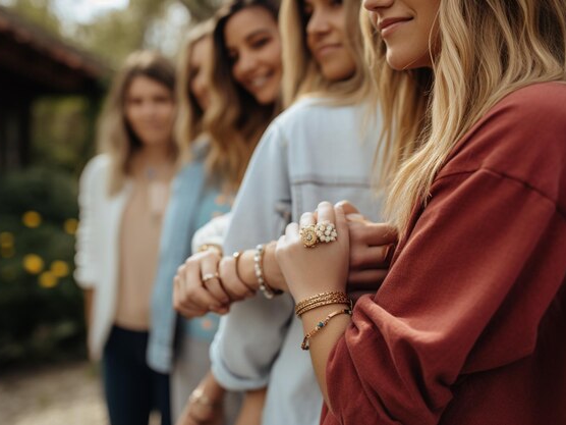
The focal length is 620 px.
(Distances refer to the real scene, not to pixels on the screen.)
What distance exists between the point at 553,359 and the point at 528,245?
8.7 inches

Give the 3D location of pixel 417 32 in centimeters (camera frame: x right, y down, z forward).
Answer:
(24, -32, 111)

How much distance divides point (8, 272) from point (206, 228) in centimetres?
460

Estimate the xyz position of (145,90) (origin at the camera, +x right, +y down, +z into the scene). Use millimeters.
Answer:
(-792, -702, 3543)

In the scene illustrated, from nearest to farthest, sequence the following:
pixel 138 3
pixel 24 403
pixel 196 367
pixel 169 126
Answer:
pixel 196 367 → pixel 169 126 → pixel 24 403 → pixel 138 3

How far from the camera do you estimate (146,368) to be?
10.2 ft

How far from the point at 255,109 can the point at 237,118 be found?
0.36ft

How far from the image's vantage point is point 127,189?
11.1ft

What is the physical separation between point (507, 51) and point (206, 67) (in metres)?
1.77

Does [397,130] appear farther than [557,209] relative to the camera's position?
Yes

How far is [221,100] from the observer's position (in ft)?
8.70

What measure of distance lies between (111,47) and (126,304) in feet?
64.9

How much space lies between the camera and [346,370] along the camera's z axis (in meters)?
1.00

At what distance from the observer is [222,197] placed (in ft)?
8.50

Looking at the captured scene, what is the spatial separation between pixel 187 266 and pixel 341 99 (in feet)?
1.88

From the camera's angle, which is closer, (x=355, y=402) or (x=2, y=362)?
(x=355, y=402)

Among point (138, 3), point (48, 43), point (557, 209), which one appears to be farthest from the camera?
point (138, 3)

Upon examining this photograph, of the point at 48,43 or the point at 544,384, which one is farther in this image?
the point at 48,43

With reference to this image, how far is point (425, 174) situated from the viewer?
1.02 meters

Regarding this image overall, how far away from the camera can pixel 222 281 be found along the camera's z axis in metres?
1.44

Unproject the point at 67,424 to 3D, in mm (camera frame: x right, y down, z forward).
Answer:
(-1664, 1636, 4756)

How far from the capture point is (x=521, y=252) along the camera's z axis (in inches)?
33.4

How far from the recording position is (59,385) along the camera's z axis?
17.9 ft
